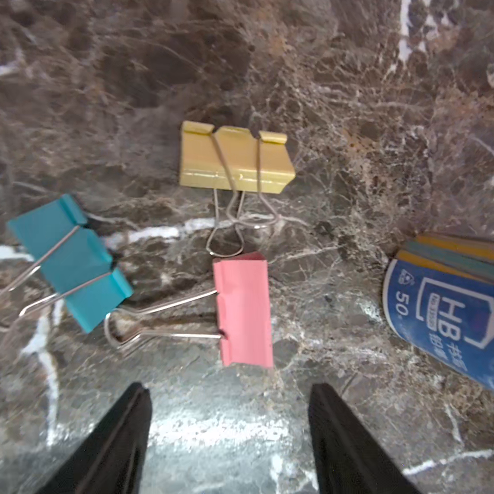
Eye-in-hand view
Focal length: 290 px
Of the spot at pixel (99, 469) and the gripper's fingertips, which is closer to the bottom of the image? The spot at pixel (99, 469)
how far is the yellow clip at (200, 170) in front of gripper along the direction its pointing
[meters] 0.061 m
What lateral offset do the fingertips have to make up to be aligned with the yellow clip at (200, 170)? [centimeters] 1.3 cm left
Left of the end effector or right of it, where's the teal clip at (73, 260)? Left
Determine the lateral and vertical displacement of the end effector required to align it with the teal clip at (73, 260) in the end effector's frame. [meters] 0.066 m left; 0.023 m up
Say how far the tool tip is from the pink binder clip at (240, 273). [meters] 0.054 m
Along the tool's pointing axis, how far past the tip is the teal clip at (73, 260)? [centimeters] 4.3 cm
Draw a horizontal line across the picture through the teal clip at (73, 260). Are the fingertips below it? Yes
